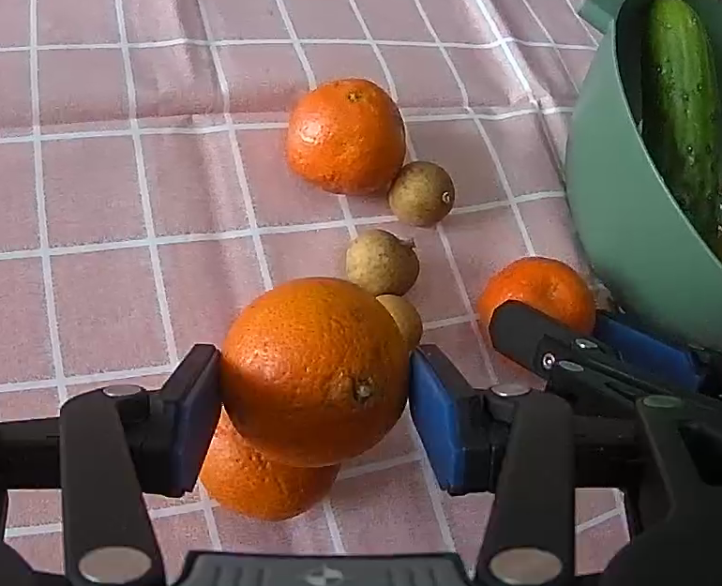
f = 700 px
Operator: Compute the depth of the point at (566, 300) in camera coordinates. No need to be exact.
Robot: around 0.25 meters
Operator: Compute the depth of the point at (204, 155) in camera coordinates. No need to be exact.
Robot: around 0.26 meters
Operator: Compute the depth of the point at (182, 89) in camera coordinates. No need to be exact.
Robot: around 0.26 meters
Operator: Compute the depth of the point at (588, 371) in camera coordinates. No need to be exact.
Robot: around 0.18 meters
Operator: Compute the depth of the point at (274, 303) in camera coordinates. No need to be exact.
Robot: around 0.15 meters
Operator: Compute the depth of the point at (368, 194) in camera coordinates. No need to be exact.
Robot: around 0.28 meters
